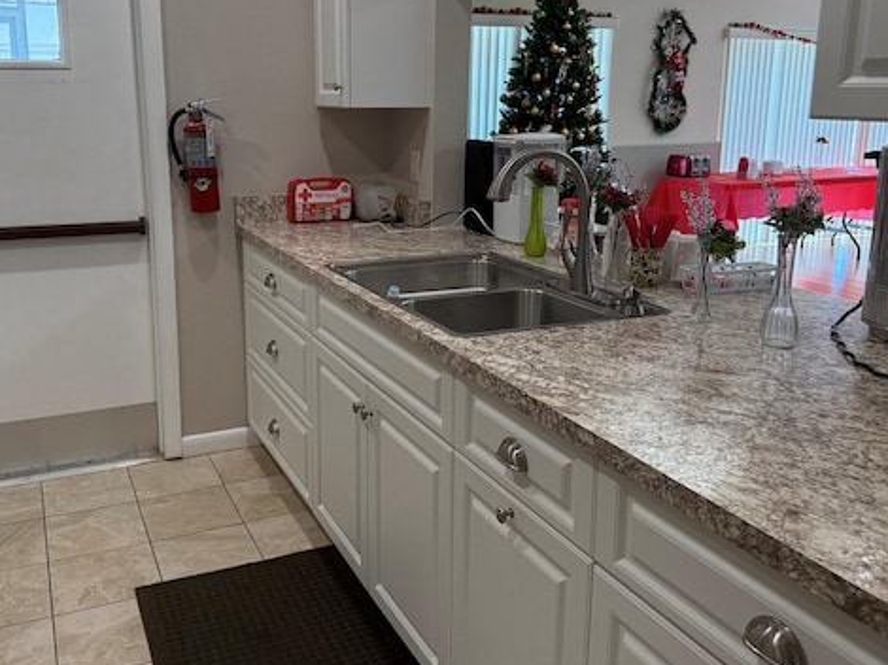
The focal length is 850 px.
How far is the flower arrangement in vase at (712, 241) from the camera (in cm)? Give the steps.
Edge pixels: (698, 180), (709, 319)
Real size ≈ 30.6 cm
Size in the image = sqrt((709 - 698)^2 + (319 - 180)^2) = 139 px
Depth = focal length * real size / size in the image = 850 * 30.6 / 139 = 187.1 cm
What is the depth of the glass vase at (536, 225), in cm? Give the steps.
Edge pixels: (533, 185), (536, 258)
Real size ≈ 22.3 cm
Size in the image = sqrt((536 - 533)^2 + (258 - 185)^2) = 73 px
Depth = focal length * real size / size in the image = 850 * 22.3 / 73 = 259.7 cm
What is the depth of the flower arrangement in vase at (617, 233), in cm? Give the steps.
Edge pixels: (620, 181), (620, 285)
Real size ≈ 27.4 cm
Size in the image = 285 - 181 = 104 px
Depth = focal length * real size / size in the image = 850 * 27.4 / 104 = 223.9 cm
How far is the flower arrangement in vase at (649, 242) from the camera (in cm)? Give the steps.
Edge pixels: (649, 206), (649, 287)
Real size ≈ 21.0 cm
Size in the image = 287 - 206 = 81 px
Depth = focal length * real size / size in the image = 850 * 21.0 / 81 = 220.4 cm
